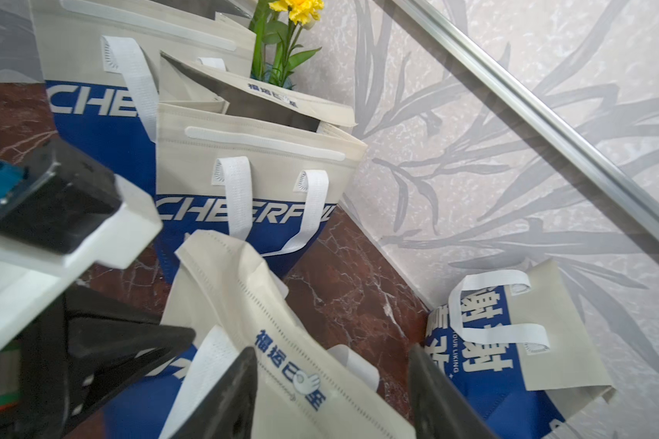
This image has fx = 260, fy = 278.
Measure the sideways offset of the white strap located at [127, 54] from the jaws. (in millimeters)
Close to 202 millimeters to the left.
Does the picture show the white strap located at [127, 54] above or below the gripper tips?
In the picture, the white strap located at [127, 54] is above the gripper tips.
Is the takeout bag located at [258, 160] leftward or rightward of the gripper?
left
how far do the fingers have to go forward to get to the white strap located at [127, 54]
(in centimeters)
Approximately 22.6 centimeters.
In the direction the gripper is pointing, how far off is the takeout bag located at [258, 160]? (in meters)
Approx. 0.185 meters.
